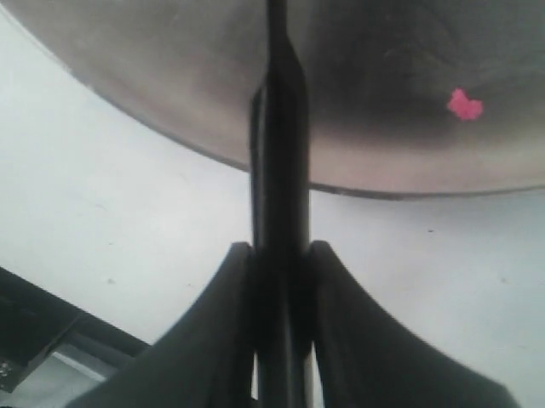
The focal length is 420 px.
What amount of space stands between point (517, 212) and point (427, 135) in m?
0.043

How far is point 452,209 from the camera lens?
0.139 metres

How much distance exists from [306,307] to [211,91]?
0.241ft

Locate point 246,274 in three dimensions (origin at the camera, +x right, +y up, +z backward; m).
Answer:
(-0.006, -0.021, -0.099)

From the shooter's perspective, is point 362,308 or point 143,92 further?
point 143,92

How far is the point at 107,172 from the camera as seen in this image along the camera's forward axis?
16.8 centimetres

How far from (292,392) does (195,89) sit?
0.089 m

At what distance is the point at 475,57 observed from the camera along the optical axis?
10.7 centimetres

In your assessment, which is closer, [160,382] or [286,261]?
[160,382]

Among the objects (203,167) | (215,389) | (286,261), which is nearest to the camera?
(215,389)

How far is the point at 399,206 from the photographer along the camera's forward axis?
5.63 inches

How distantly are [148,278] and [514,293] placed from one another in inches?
6.15

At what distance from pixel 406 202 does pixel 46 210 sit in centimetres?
15.5

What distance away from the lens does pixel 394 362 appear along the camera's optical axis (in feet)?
0.218

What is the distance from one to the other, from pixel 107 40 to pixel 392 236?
11.4cm

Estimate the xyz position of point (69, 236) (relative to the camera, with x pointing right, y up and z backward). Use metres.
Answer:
(-0.095, -0.024, -0.199)

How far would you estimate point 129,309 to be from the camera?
22.4 cm

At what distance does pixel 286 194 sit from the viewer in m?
0.104

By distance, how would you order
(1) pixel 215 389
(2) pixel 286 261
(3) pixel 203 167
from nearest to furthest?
(1) pixel 215 389, (2) pixel 286 261, (3) pixel 203 167

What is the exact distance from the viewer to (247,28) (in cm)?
11.7

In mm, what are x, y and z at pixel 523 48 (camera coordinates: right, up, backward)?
(62, 33, -104)

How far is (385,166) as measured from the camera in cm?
12.9

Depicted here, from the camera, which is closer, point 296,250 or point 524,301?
point 296,250
